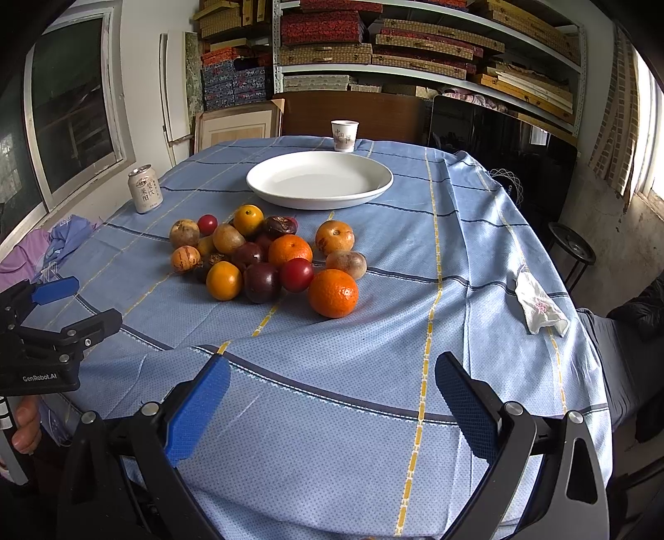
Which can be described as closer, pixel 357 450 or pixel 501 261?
pixel 357 450

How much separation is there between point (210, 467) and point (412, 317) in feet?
0.691

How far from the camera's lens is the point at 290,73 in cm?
114.9

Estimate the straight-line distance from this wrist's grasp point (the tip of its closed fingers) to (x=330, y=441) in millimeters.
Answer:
71

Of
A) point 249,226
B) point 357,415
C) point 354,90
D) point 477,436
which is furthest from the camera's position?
point 354,90

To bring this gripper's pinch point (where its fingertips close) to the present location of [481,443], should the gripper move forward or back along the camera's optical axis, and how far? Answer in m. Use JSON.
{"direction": "back", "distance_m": 0.068}

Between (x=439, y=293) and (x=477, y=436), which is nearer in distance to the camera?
(x=477, y=436)

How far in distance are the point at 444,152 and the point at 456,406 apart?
0.803 m

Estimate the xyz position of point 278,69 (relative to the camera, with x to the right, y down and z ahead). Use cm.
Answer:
(-33.2, -128.3, 111.0)

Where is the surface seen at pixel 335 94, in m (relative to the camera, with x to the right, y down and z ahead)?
(0.011, -1.074, 1.165)

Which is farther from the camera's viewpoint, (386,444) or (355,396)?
(355,396)

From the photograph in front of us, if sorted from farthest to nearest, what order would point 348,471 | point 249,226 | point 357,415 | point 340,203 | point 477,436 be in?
point 340,203 → point 249,226 → point 357,415 → point 348,471 → point 477,436

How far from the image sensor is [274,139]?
2.423 ft

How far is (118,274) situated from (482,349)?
1.521 feet

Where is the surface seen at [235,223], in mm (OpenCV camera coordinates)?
(-116, -71, 281)

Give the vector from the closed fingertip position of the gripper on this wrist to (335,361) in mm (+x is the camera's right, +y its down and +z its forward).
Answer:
(0, 25, 67)

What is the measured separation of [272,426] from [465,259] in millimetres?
280

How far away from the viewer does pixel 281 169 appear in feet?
1.581

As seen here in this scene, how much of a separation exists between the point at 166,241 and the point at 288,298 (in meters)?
0.241

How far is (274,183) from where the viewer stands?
0.449 metres

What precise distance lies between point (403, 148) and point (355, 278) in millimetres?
605

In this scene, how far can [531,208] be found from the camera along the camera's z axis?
45.62 inches

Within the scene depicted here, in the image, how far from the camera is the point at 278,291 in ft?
0.801

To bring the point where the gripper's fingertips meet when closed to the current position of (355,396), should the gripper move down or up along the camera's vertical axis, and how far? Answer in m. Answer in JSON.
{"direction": "down", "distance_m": 0.047}

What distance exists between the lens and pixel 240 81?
1227mm

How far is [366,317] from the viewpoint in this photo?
0.754 feet

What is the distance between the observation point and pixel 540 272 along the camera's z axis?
0.901 ft
